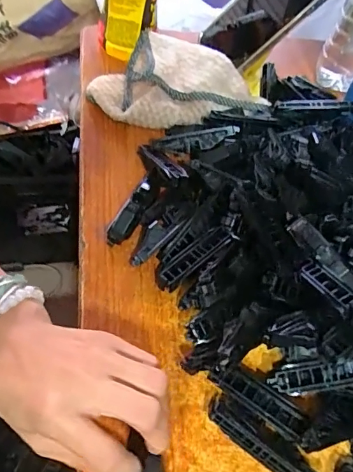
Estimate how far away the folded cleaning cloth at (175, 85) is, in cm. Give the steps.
Opposite edges: (85, 91), (266, 104)
True size ≈ 19.0 cm
Size in the image = sqrt((266 - 85)^2 + (104 - 91)^2) = 181 px
Focal length ≈ 440 px
Distance from the camera = focal length * true size / size in the image = 440 * 19.0 / 181 = 46.2 cm
